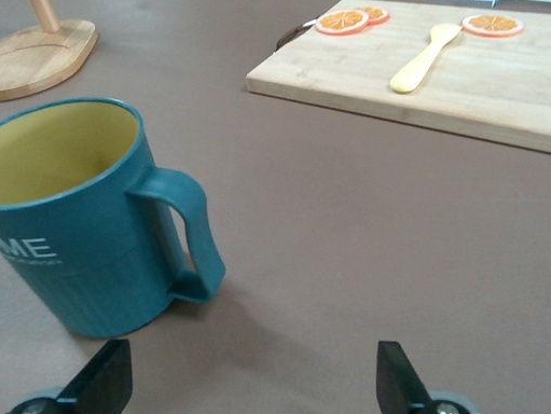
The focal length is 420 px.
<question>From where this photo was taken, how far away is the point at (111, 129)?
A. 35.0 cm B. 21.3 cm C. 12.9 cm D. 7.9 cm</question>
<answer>B</answer>
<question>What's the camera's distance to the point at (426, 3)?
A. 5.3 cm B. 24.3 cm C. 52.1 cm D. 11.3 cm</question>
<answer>C</answer>
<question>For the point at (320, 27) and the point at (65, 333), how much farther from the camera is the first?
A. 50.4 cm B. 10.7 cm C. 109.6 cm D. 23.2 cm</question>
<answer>D</answer>
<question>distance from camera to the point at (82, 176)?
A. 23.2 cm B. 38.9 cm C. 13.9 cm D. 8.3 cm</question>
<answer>A</answer>
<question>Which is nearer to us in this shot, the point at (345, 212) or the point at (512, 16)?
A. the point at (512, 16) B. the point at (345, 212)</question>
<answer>B</answer>
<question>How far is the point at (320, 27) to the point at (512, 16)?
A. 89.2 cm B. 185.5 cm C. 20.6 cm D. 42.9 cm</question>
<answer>C</answer>
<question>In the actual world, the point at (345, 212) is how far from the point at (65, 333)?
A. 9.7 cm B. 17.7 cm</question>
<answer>B</answer>
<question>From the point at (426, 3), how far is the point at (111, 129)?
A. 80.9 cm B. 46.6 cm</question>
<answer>B</answer>
